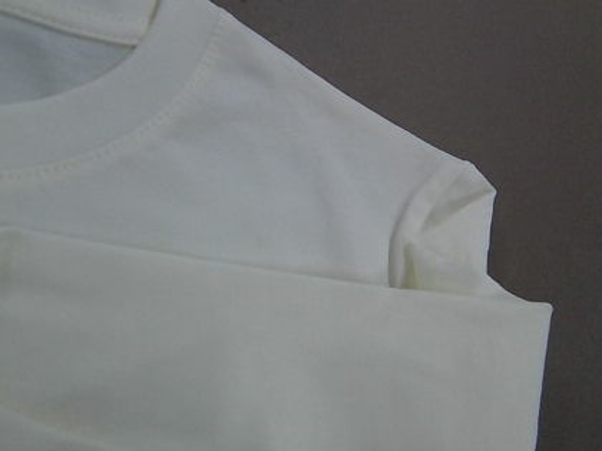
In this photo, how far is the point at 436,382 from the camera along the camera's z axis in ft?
0.71

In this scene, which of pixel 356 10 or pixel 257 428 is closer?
pixel 257 428

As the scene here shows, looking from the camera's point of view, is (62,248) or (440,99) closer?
(62,248)

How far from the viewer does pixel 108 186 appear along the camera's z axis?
0.677ft

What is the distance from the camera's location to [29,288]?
0.18m

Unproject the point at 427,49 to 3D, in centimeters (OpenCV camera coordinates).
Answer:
(5.8, -8.1, 30.1)

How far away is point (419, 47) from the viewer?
299 millimetres

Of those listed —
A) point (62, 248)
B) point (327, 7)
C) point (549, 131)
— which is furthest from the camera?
point (549, 131)

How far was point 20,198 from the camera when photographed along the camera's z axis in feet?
0.64

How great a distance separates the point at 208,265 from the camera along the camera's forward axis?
0.21 metres

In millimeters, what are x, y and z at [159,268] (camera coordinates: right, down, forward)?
(-43, 13, 203)

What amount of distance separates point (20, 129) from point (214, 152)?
0.199ft

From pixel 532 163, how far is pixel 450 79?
5.4cm

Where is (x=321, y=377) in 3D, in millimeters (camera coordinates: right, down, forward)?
(7, 48, 211)

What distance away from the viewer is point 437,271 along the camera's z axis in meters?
0.24

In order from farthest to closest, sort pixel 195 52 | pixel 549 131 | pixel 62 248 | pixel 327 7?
pixel 549 131
pixel 327 7
pixel 195 52
pixel 62 248

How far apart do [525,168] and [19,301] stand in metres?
0.22

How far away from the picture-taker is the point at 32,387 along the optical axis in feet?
0.57

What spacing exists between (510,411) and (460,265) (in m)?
0.06

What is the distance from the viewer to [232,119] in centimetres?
23.7

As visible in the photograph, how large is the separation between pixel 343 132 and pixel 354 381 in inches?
3.81

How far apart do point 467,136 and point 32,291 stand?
191 millimetres
